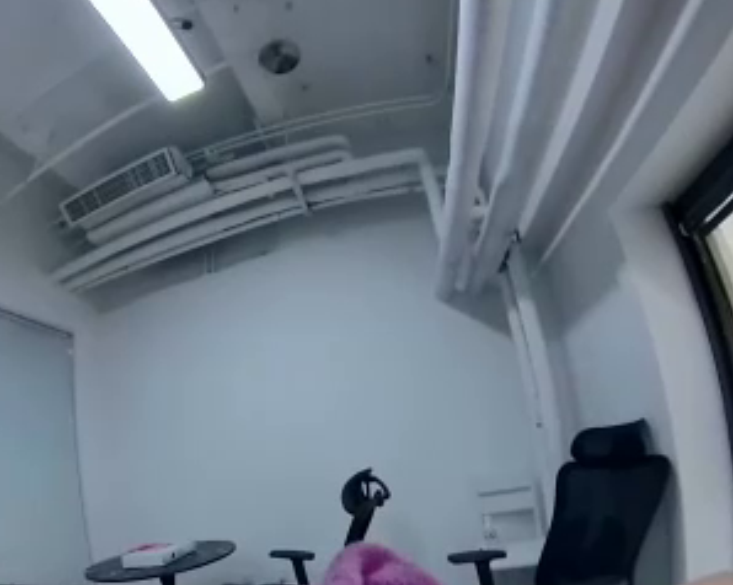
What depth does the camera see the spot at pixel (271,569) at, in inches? Approx. 68.0 inches.
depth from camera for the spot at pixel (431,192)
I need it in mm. Approx. 2167 millimetres.
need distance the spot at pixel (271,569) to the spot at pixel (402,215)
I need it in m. Approx. 2.467 metres.
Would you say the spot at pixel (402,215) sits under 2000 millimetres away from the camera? Nope.
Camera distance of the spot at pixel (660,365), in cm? Approx. 108.9 centimetres.
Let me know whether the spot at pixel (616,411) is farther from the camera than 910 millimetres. Yep.
